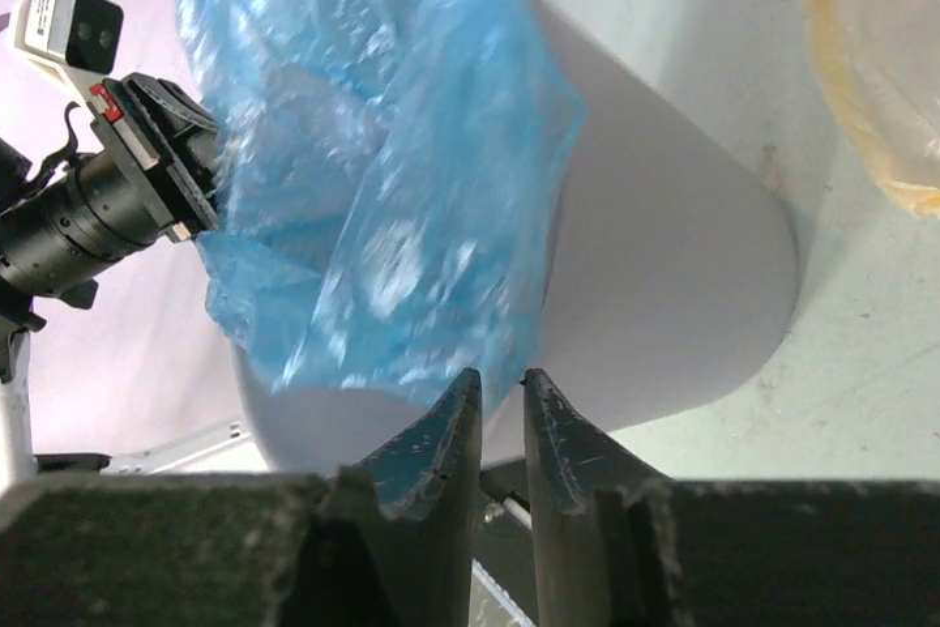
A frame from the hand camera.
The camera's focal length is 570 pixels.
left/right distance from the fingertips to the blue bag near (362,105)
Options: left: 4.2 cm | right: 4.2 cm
left: 4.2 cm
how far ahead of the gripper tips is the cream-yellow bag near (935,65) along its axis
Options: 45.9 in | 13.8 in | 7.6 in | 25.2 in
7.6 in
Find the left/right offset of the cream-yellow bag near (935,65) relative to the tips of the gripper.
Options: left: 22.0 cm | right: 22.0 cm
right: 22.0 cm
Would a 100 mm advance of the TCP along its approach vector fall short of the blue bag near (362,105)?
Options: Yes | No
No
